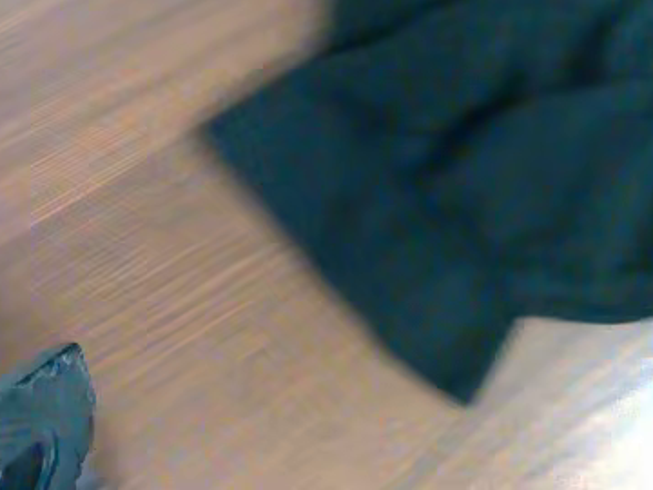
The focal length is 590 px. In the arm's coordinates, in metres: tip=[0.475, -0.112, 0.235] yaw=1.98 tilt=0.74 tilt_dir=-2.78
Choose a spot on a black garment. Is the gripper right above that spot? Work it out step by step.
Black garment: at (615, 102)
Where the gripper would land: (358, 348)
Gap right in the picture: about 0.156 m
Gap up in the picture: about 0.147 m
Picture right, in the arm's axes = (cos(yaw), sin(yaw)) = (cos(1.98), sin(1.98)) = (-0.398, 0.917)
Picture up, in the arm's axes = (-sin(yaw), cos(yaw)) = (-0.917, -0.398)
Move = gap right * picture right + gap up * picture up = 0.156 * (-0.398, 0.917) + 0.147 * (-0.917, -0.398) = (-0.197, 0.085) m
Target = tip + move = (0.475, -0.112) + (-0.197, 0.085) = (0.278, -0.027) m
Distance to move = sqrt((-0.197)^2 + 0.085^2) = 0.215 m
Lined up (within 0.02 m)? 0.215 >= 0.02, so no
